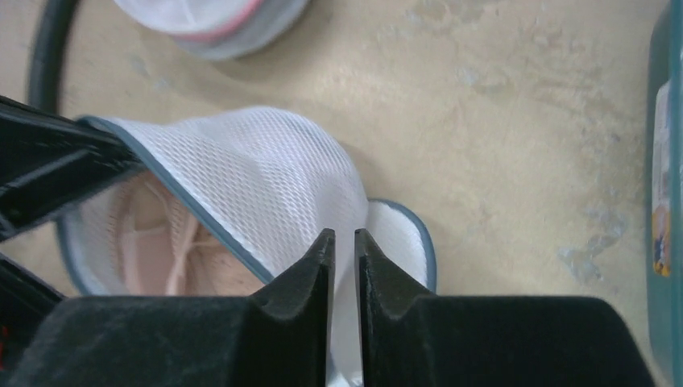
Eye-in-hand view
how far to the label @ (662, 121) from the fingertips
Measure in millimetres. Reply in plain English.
Something like 231 millimeters.

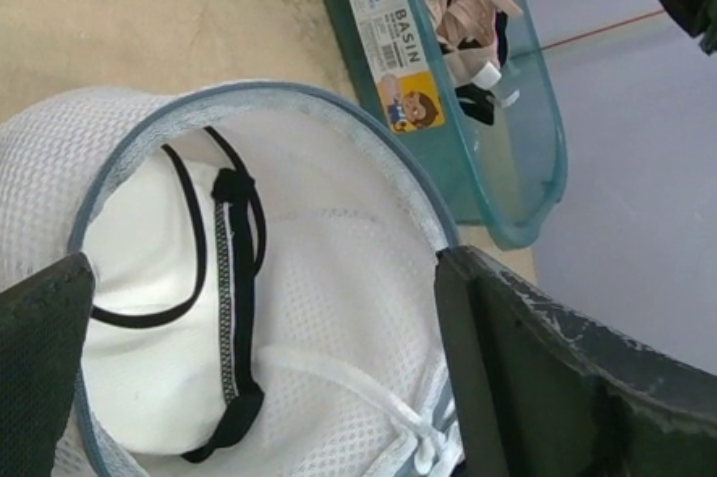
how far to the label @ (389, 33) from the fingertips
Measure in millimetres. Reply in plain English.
Something like 372 millimeters.

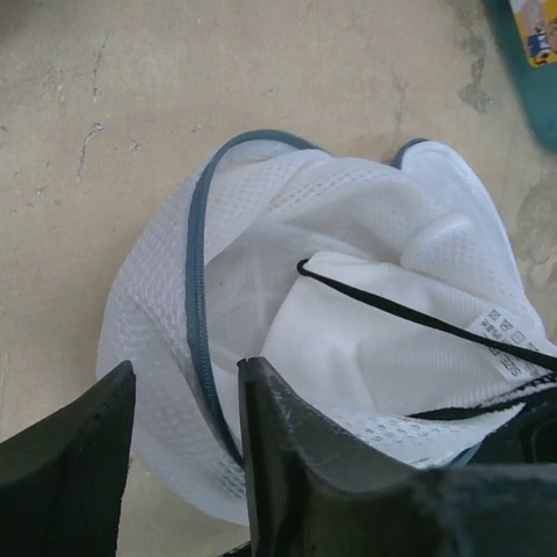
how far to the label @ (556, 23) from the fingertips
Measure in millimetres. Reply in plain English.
Something like 357 millimeters.

